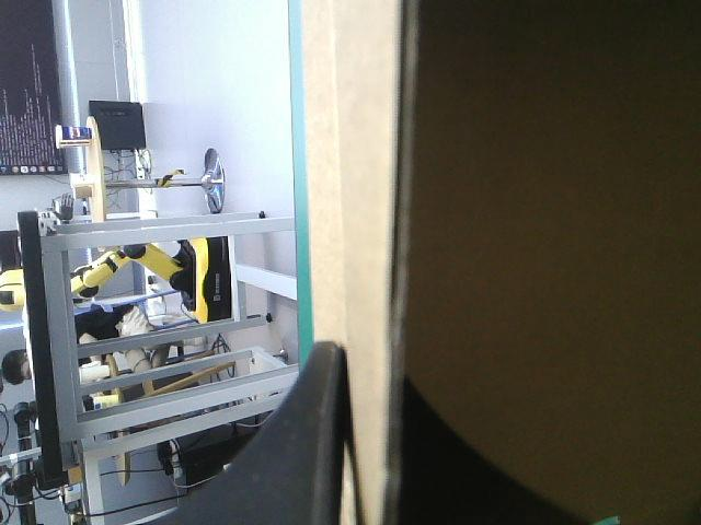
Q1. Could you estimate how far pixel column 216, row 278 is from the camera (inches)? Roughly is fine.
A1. Close to 99 in.

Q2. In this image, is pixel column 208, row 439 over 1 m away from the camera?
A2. Yes.

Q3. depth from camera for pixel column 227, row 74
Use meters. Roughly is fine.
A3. Somewhere near 2.73 m.

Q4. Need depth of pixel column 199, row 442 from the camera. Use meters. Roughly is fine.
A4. It's 2.35 m away.

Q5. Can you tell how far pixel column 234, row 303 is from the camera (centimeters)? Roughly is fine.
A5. Estimated at 254 cm.

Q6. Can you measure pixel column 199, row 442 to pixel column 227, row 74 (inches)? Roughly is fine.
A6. About 69 in apart.

